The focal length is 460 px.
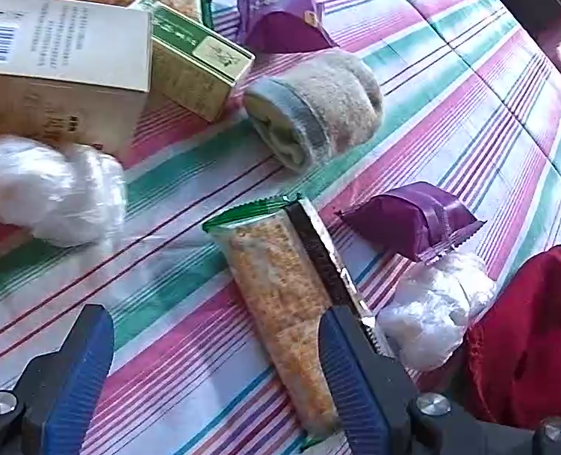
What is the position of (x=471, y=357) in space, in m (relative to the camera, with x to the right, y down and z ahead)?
(0.098, 0.066, 0.213)

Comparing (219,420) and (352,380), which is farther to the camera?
(219,420)

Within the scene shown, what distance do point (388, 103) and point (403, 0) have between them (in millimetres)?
167

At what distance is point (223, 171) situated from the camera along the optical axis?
0.220 meters

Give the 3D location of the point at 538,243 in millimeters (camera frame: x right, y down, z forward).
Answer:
(199, 16, 314)

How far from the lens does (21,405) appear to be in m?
0.071

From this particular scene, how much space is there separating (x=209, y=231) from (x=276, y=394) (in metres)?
0.075

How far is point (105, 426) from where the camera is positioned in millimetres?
148

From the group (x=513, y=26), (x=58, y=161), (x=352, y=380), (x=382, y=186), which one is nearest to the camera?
(x=352, y=380)

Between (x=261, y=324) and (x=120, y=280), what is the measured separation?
0.059 m

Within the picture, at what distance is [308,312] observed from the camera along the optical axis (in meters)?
0.184

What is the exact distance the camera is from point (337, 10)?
1.099 ft

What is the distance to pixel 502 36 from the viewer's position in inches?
19.04

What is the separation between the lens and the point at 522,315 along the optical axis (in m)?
0.241

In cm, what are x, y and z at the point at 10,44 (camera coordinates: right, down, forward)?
(-10.0, -6.9, 14.1)

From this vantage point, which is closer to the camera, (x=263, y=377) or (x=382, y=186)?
(x=263, y=377)

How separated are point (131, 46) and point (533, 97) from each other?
1.457 ft

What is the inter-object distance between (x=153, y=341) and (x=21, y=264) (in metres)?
0.060

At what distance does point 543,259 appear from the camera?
0.279 meters

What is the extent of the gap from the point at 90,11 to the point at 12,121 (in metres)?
0.057

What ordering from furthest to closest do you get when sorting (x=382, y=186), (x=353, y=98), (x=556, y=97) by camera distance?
(x=556, y=97), (x=382, y=186), (x=353, y=98)

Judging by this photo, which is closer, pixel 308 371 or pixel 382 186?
pixel 308 371

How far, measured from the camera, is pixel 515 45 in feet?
1.613
